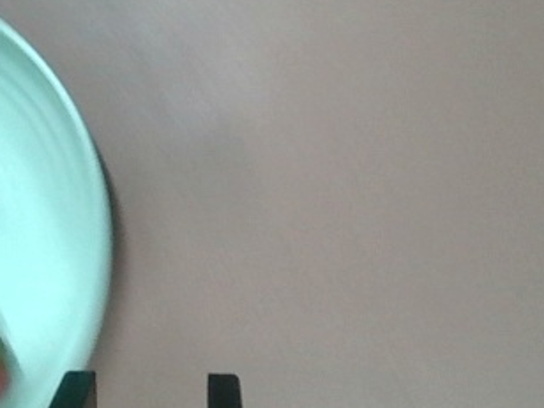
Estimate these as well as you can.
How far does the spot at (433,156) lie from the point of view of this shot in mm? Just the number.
277
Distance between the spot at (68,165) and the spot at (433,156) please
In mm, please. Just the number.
142
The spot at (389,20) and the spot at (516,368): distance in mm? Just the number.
144
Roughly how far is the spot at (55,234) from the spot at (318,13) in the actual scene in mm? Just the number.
136
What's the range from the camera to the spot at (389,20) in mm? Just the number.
278
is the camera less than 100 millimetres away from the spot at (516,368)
nope
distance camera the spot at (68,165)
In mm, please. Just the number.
254
